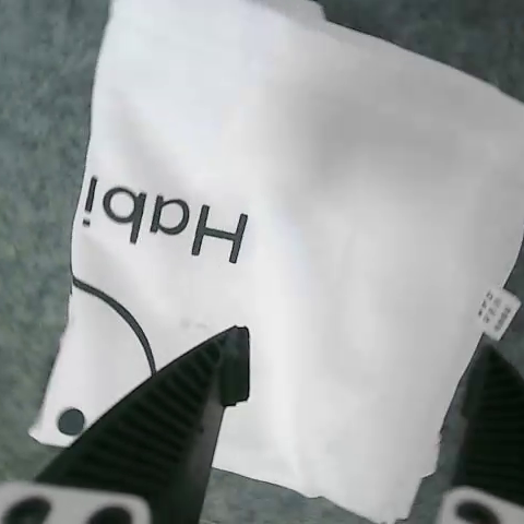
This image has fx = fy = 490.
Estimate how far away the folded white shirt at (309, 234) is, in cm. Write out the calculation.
True size ≈ 18.1 cm
Endpoints: (252, 477), (357, 31)
Apparent size = √((357 − 252)² + (477 − 31)²) = 458 px
Distance from the camera = focal length × true size / apparent size = 490 × 18.1 / 458 = 19.4 cm
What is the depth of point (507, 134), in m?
0.173
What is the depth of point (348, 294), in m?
0.189
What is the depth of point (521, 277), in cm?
18.5
